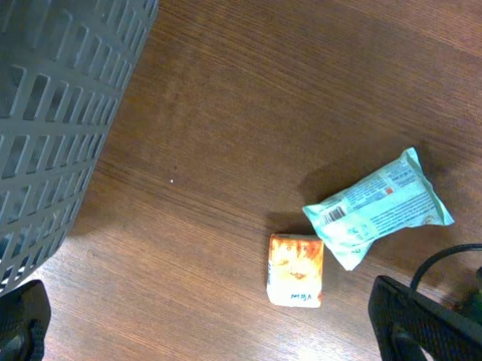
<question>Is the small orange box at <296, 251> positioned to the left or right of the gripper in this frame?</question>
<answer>right</answer>
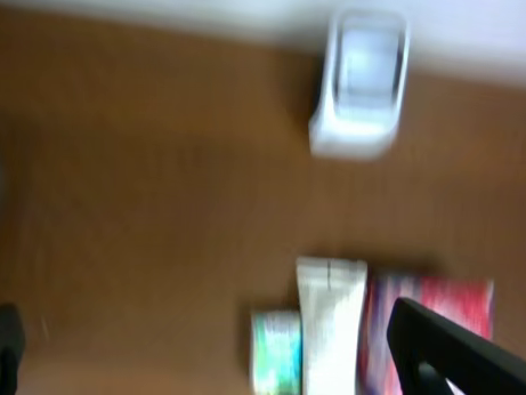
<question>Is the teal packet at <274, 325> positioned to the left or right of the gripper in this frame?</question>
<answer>right</answer>
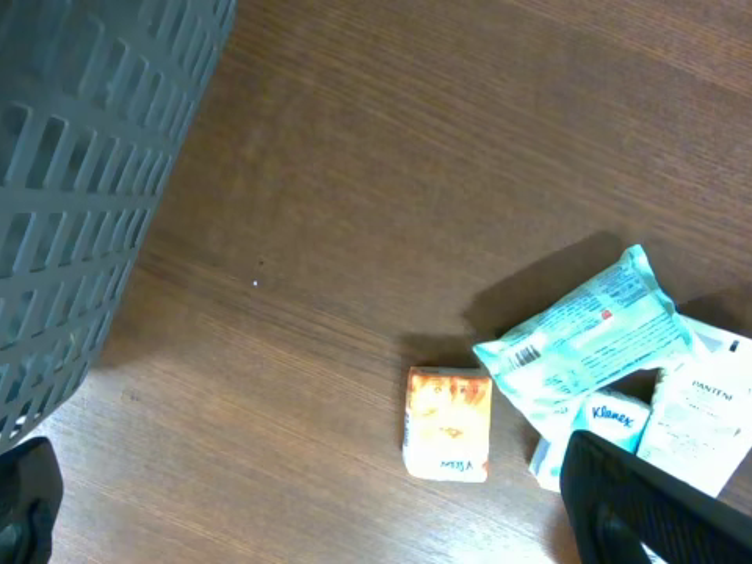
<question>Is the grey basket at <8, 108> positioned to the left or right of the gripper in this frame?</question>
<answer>left</answer>
